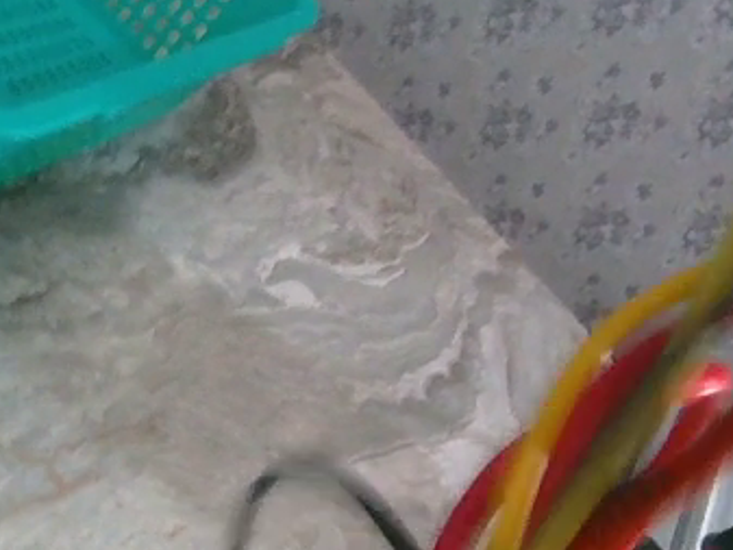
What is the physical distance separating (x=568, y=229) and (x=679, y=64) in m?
0.157

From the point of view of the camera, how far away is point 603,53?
2.153 feet

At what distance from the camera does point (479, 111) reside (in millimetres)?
719

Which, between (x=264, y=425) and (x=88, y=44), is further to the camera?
(x=88, y=44)

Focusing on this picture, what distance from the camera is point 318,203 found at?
1.809 feet

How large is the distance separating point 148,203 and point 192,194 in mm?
31

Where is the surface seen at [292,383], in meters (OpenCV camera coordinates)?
(-0.039, 0.057, 0.445)

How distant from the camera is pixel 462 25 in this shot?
70.0cm

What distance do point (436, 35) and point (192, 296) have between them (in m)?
0.374

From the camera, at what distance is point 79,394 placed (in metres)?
0.367

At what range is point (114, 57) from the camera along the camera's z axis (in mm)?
507

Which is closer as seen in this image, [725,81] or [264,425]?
[264,425]

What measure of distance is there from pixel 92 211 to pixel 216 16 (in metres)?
0.142

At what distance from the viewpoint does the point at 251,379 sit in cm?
43.1

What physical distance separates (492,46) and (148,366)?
426mm

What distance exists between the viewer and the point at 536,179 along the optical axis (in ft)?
2.354

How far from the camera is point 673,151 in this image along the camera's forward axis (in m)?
0.658

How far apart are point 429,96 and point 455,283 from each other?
0.708 ft

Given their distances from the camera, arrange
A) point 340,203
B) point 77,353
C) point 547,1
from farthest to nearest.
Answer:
point 547,1, point 340,203, point 77,353

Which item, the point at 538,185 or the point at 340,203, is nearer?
the point at 340,203

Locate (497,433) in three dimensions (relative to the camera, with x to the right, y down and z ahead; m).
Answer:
(0.080, 0.098, 0.523)

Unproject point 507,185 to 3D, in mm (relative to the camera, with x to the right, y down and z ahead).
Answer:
(120, -76, 731)

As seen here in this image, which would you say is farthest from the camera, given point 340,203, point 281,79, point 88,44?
point 281,79
